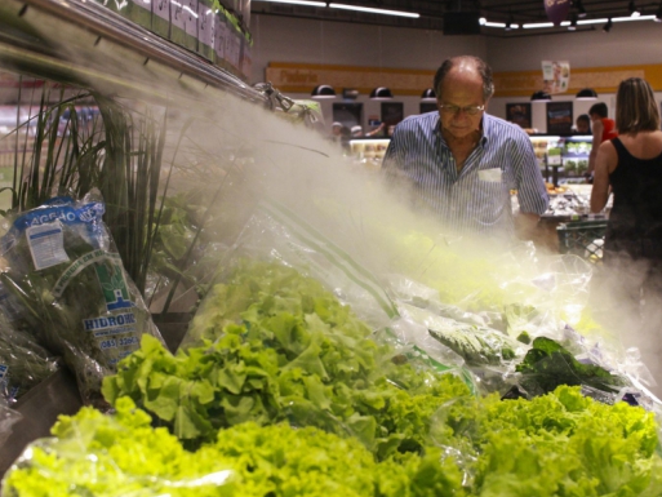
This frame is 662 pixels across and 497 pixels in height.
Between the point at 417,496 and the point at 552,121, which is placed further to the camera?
the point at 552,121

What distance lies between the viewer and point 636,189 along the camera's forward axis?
4973mm

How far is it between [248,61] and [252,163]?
2582 mm

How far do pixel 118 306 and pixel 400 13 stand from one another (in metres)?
14.9

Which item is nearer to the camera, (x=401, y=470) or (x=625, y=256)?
(x=401, y=470)

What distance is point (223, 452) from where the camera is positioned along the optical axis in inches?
40.0

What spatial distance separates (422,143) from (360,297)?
217 centimetres

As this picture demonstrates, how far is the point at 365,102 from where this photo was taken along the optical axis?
1856 centimetres

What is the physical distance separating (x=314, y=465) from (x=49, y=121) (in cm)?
130

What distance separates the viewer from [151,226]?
71.3 inches

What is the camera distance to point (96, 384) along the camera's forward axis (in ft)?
5.04

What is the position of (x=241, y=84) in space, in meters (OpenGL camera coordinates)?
(-0.29, 0.53, -2.54)

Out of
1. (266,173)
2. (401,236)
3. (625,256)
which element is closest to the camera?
(266,173)

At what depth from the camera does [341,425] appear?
1.21m

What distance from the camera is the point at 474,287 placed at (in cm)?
264

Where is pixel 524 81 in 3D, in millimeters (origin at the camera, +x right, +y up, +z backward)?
(5659, 4868, -22324)

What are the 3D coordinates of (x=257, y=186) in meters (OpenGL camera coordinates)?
(-0.21, 0.18, -2.22)

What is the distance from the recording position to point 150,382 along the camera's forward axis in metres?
1.13

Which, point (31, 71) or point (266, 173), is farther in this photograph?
point (266, 173)

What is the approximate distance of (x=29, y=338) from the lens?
162cm

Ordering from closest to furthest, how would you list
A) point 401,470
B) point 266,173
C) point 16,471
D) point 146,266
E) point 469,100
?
point 16,471 < point 401,470 < point 146,266 < point 266,173 < point 469,100

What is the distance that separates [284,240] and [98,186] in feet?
1.47

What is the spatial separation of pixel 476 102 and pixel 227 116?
162cm
